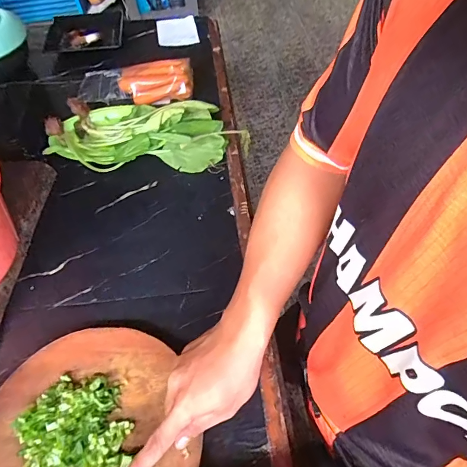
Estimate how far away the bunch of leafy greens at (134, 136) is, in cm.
72.6
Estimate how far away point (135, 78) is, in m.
0.786
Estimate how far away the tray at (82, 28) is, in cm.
100.2
